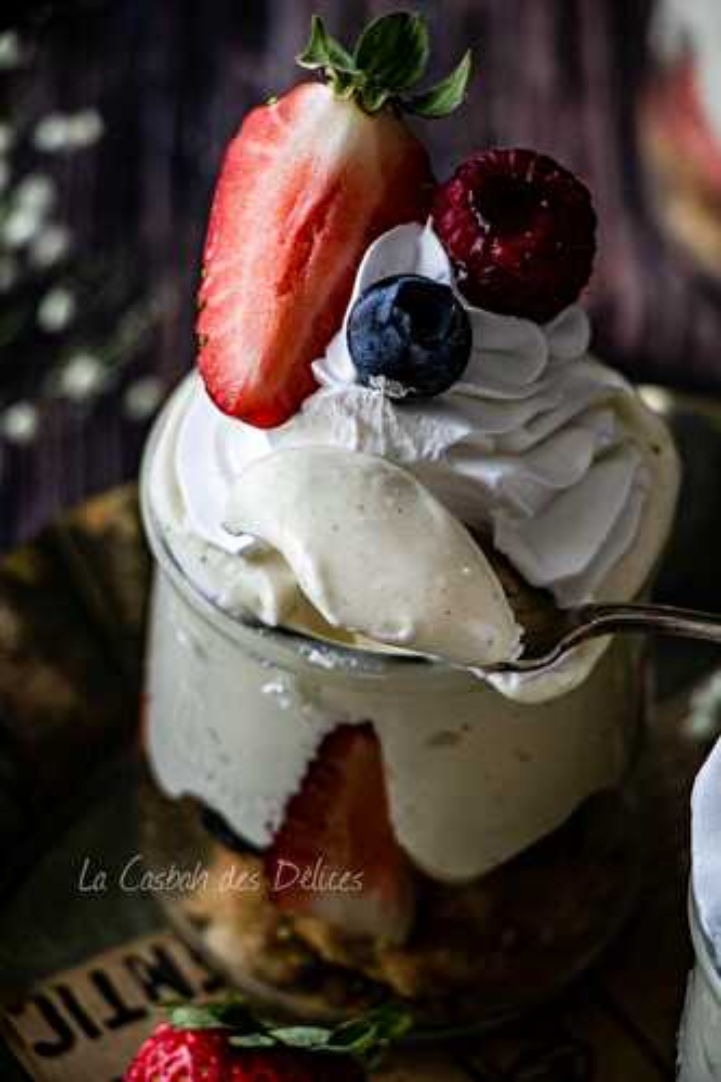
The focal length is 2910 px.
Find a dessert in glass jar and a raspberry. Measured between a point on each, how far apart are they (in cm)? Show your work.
Dessert in glass jar: pixel (395, 561), depth ≈ 36.1 cm
Raspberry: pixel (516, 232), depth ≈ 37.6 cm
Difference in the image plane ≈ 4.5 cm
Depth difference = 37.6 - 36.1 = 1.5 cm
Distance = √(difference in the image plane² + depth difference²) = √(4.5² + 1.5²) = 4.7 cm
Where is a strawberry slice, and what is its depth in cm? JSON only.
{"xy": [310, 210], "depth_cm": 38.2}
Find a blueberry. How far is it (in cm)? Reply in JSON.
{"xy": [410, 336], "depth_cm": 36.6}
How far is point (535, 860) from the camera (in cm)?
41.0
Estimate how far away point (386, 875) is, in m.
0.397
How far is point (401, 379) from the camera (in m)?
0.371
